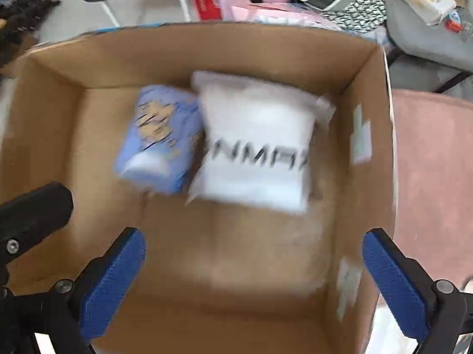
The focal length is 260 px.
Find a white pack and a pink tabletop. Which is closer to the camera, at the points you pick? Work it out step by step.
White pack: at (258, 142), depth ~ 19.3 cm
Pink tabletop: at (467, 172), depth ~ 24.7 cm
Compare the depths: 19.3 < 24.7
Answer: white pack
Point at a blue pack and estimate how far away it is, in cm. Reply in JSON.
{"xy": [158, 138], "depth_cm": 23.1}
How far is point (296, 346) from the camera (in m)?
0.174
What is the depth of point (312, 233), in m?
0.237
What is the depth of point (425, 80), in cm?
94.5
